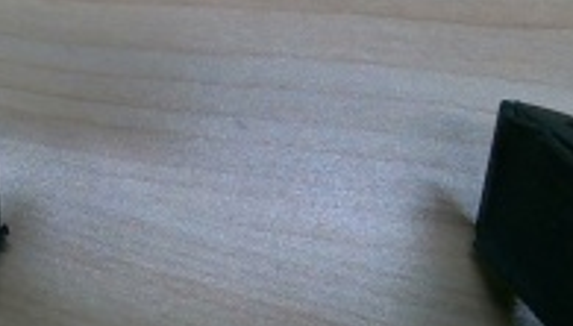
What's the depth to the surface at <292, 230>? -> 4.1 in.
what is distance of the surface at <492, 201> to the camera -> 3.7 in.
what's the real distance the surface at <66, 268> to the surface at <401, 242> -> 2.1 in.
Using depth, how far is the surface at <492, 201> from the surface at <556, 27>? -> 2.0 in.
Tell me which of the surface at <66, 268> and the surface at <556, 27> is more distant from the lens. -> The surface at <556, 27>.
